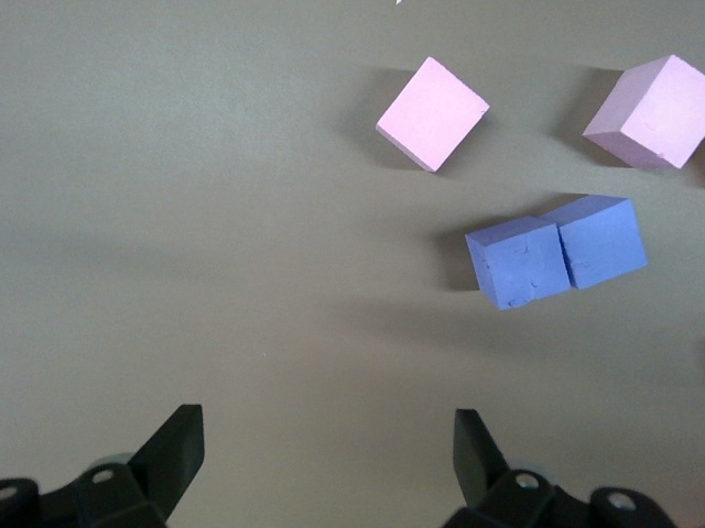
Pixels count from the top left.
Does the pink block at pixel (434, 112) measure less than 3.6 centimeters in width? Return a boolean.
false

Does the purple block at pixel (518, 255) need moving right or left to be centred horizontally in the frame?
left

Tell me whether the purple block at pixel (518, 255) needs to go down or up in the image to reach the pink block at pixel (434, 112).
up

